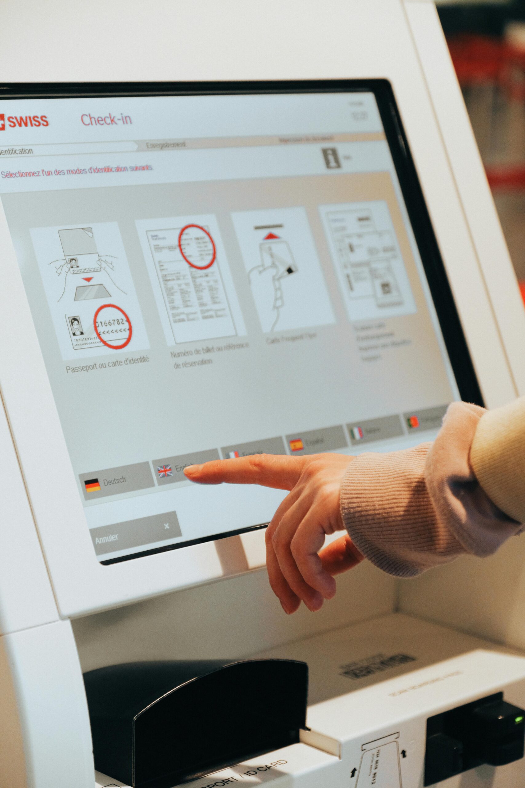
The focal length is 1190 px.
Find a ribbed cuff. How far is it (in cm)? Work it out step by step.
Location: (395, 514)
Opposite edges: (365, 454), (422, 570)
Size in pixels = sqrt((422 - 365)^2 + (570 - 454)^2) = 129 px
True size: about 8.5 cm
Distance = focal length * true size / size in pixels = 1190 * 8.5 / 129 = 78.4 cm
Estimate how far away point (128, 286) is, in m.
0.86
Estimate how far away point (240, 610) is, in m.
0.99
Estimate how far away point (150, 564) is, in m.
0.81
